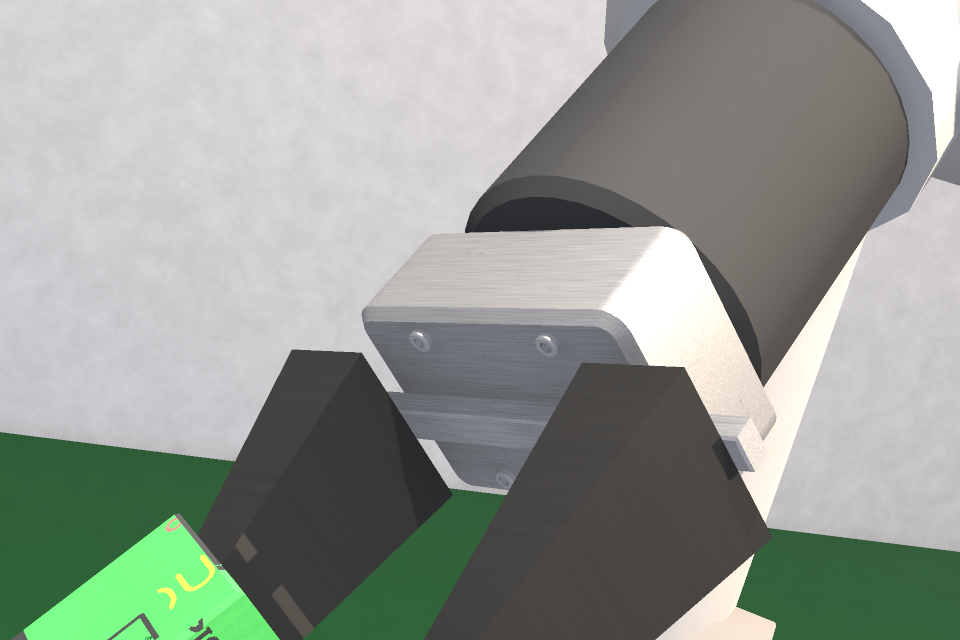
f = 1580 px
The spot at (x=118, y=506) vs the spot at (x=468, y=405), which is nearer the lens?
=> spot at (x=468, y=405)
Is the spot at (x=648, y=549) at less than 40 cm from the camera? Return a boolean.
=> true
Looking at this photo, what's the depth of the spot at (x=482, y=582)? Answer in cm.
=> 25.3
